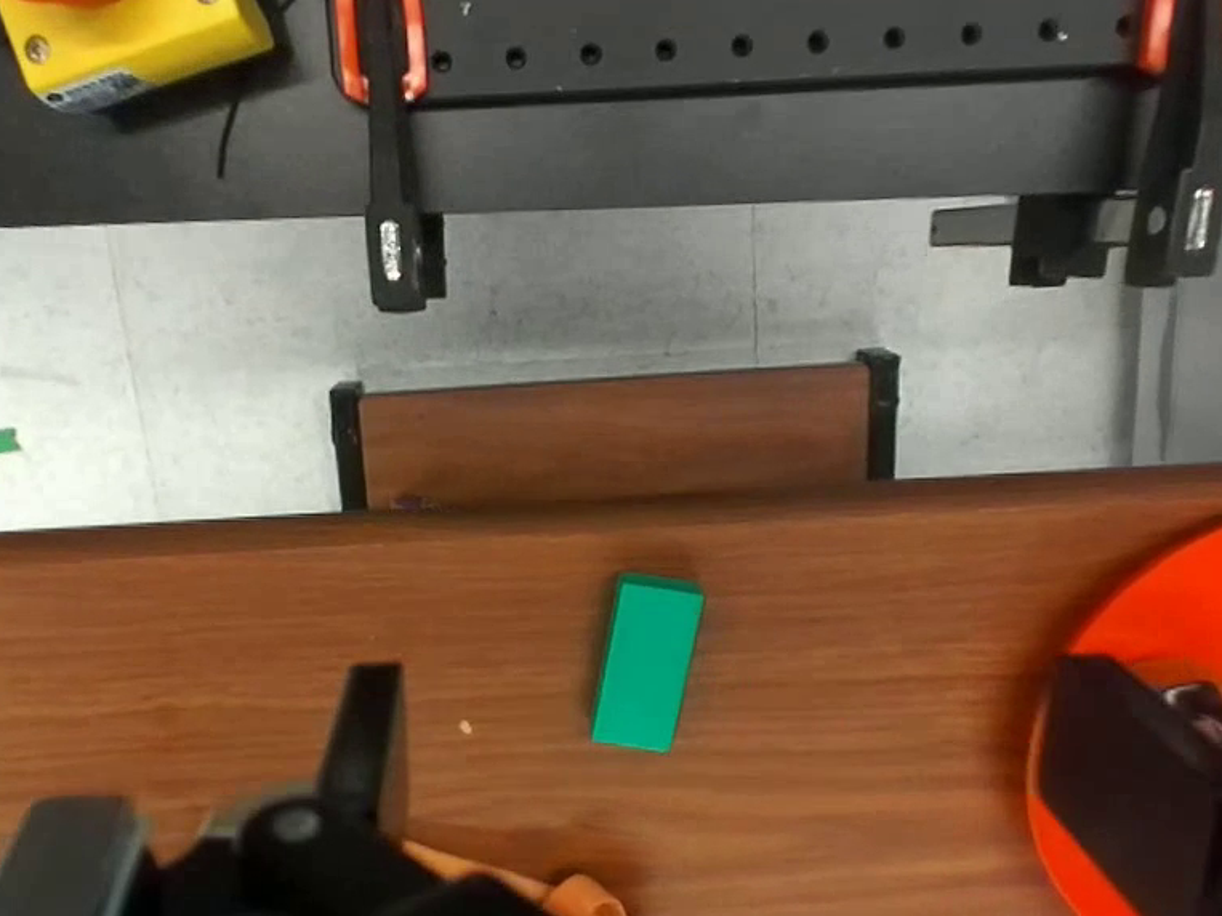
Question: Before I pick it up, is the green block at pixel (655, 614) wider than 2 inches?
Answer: no

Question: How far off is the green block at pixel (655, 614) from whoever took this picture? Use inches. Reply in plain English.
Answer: The depth is 16.4 inches.

